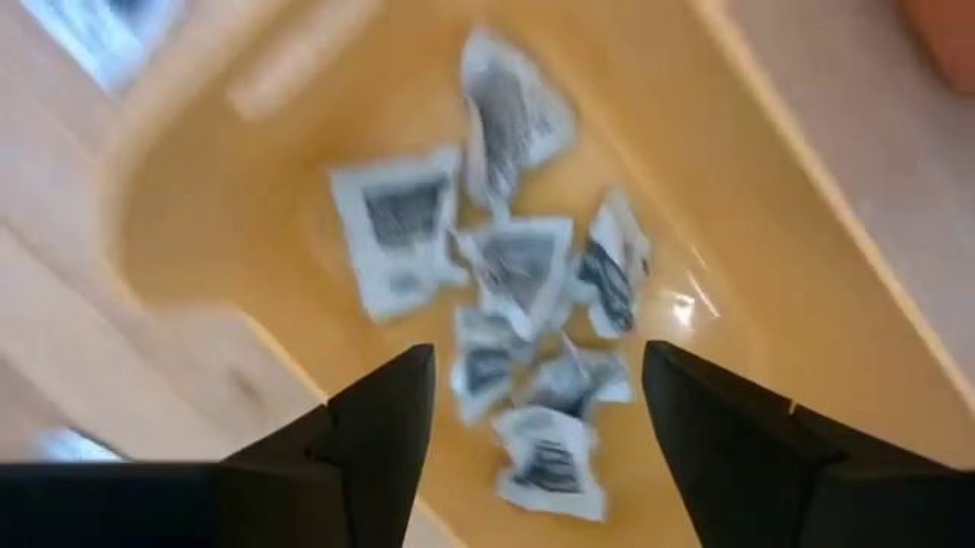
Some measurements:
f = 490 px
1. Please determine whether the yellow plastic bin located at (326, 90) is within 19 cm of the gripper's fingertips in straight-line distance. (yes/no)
Yes.
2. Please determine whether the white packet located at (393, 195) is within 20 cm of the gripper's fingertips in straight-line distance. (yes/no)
Yes.
